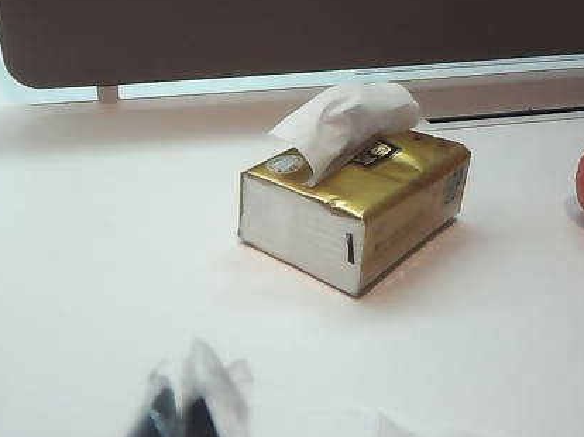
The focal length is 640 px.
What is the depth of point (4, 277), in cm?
41.0
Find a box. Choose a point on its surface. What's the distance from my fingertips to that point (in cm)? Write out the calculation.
Where the fingertips would meet: pixel (177, 417), depth ≈ 9.5 cm
Box: pixel (371, 216), depth ≈ 36.8 cm
Forward = object depth − fingertip depth = 36.8 − 9.5 = 27.3 cm
Right of the fingertips ≈ 8.5 cm
Down from the fingertips ≈ -0.6 cm
Straight-line distance = √(forward² + right² + down²) = √(27.3² + 8.5² + (-0.6)²) = 28.6 cm
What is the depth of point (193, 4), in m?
0.659
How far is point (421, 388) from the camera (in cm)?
32.3
